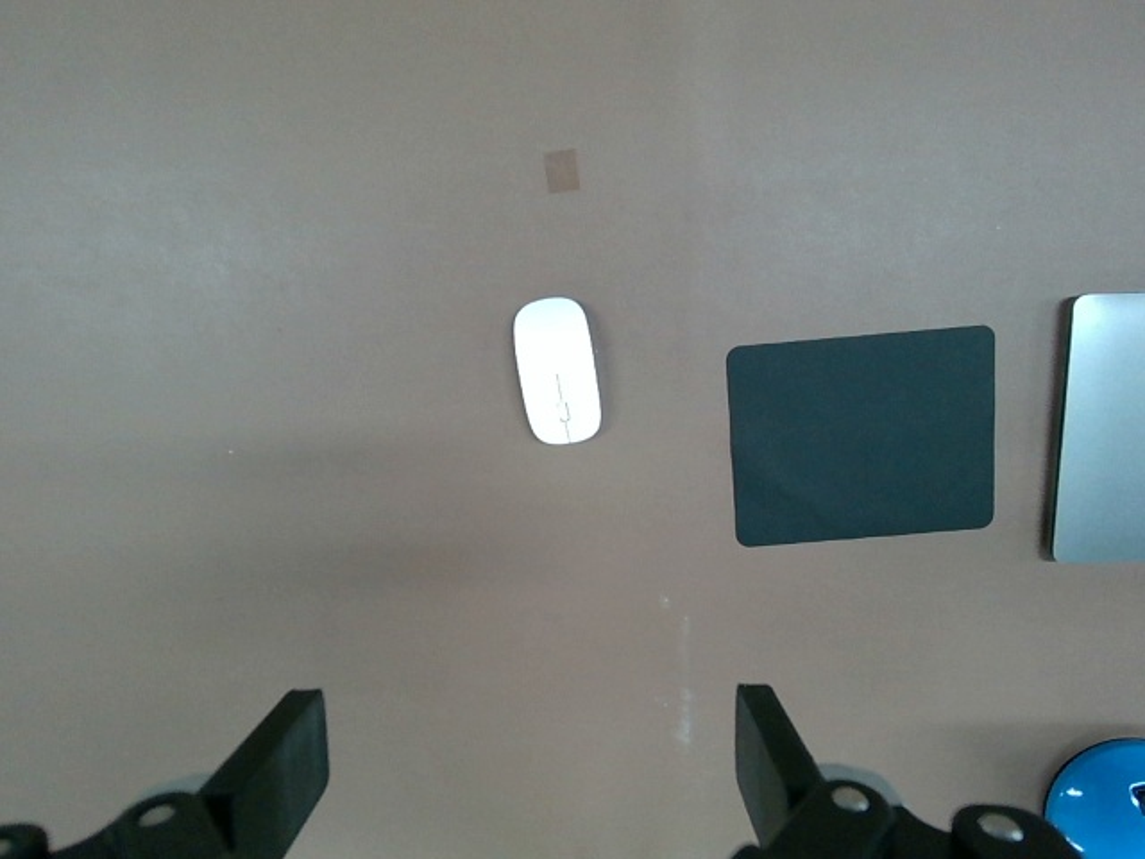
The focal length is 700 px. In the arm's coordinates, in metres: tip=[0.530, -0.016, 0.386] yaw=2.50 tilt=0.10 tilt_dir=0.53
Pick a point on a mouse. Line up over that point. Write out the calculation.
Mouse: pixel (550, 326)
Going straight down, the gripper lands at: (584, 427)
Error right in the image: about -0.024 m
Error up in the image: about 0.078 m
Image right, in the arm's axes = (cos(yaw), sin(yaw)) = (cos(2.50), sin(2.50)) = (-0.801, 0.598)
Image up, in the arm's axes = (-sin(yaw), cos(yaw)) = (-0.598, -0.801)
Move = error right * image right + error up * image up = -0.024 * (-0.801, 0.598) + 0.078 * (-0.598, -0.801) = (-0.027, -0.077) m
Target = tip + move = (0.530, -0.016) + (-0.027, -0.077) = (0.503, -0.093) m
Distance to move = sqrt((-0.027)^2 + (-0.077)^2) = 0.082 m
Lined up to begin with (within 0.02 m)? 0.082 >= 0.02, so no
